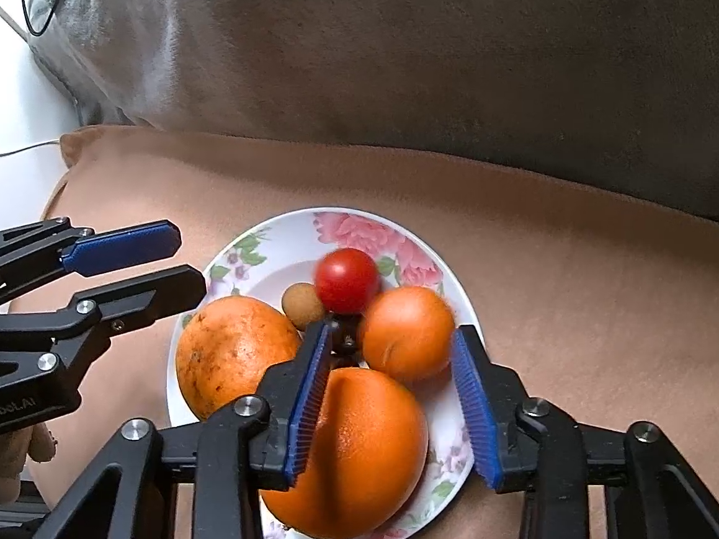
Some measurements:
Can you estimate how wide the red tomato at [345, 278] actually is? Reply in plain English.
Approximately 1.1in.
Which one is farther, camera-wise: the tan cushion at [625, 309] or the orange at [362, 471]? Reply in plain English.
That's the tan cushion.
